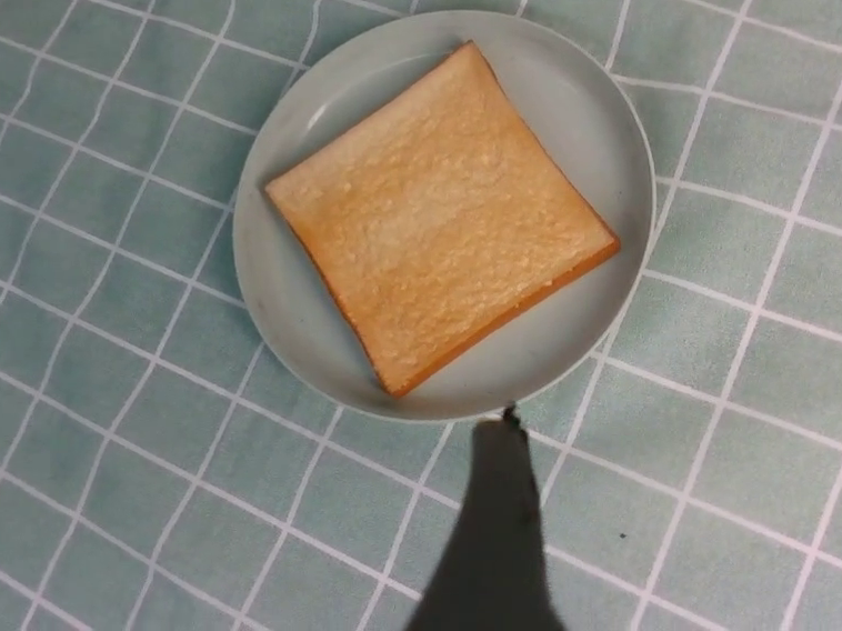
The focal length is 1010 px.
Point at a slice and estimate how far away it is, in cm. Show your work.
Location: (438, 216)
Opposite edges: (333, 295), (542, 147)
Size in the image = √((542 - 333)² + (295 - 147)²) = 256 px
Physical size ≈ 10.9 cm
Distance from the camera = focal length × physical size / size in the image = 1010 × 10.9 / 256 = 43.0 cm
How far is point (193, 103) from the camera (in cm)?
51.6
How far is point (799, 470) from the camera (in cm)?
38.1
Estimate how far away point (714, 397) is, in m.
0.399
